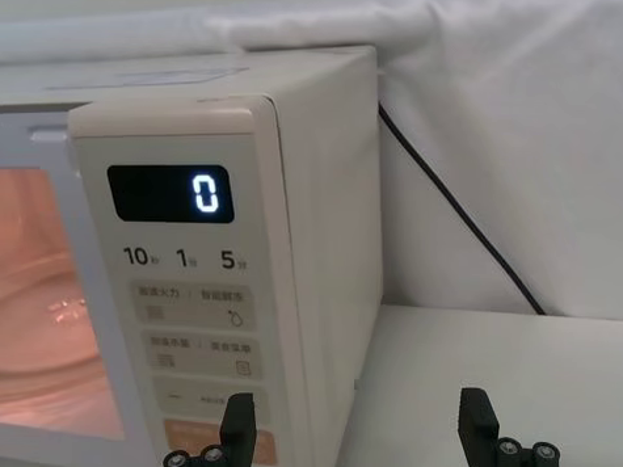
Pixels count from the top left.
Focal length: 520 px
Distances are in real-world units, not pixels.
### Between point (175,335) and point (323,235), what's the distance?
about 8.9 cm

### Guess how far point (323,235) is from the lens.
about 27.1 cm

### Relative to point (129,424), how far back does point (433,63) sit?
about 15.4 cm

